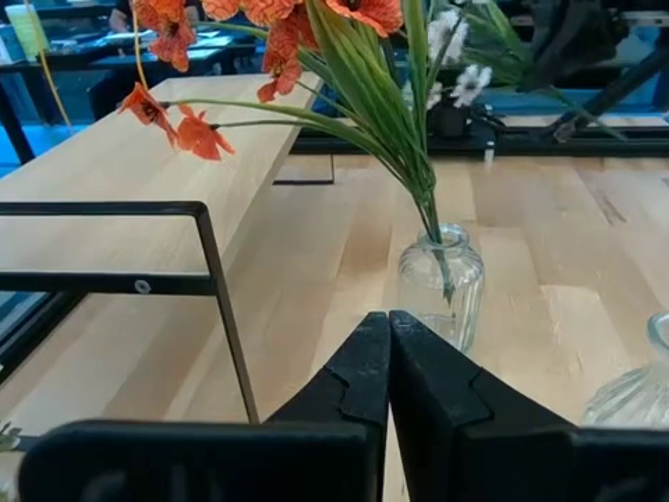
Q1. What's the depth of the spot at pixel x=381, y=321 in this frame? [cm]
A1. 10.0 centimetres

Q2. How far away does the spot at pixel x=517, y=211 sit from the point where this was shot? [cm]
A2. 53.2 centimetres

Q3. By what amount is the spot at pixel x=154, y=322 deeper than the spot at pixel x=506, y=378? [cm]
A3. 7.5 centimetres

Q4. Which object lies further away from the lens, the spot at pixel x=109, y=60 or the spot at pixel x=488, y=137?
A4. the spot at pixel x=109, y=60

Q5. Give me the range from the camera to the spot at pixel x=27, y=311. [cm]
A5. 40.4 centimetres

